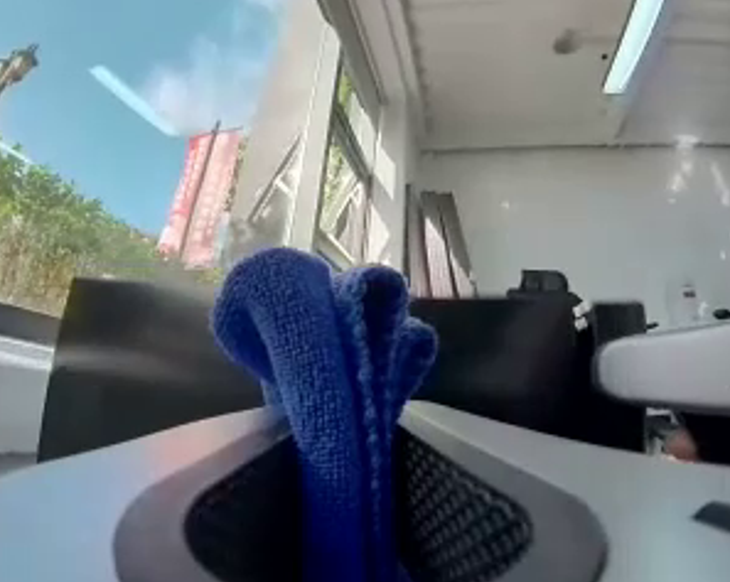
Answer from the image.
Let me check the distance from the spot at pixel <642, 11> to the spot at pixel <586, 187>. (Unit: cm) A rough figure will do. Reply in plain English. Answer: The real-world distance between the spot at pixel <642, 11> and the spot at pixel <586, 187> is approximately 189 cm.
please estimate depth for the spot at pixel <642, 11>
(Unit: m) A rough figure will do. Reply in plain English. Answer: In camera coordinates, the spot at pixel <642, 11> has a depth of 1.66 m.
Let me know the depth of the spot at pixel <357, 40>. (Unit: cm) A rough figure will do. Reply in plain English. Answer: Relative to the camera, the spot at pixel <357, 40> sits at a depth of 214 cm.
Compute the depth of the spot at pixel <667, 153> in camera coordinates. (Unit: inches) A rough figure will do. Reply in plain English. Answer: Measured from the camera, the spot at pixel <667, 153> is 125 in away.
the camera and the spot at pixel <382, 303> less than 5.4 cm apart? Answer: No.
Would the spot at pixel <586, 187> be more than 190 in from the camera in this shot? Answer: No.
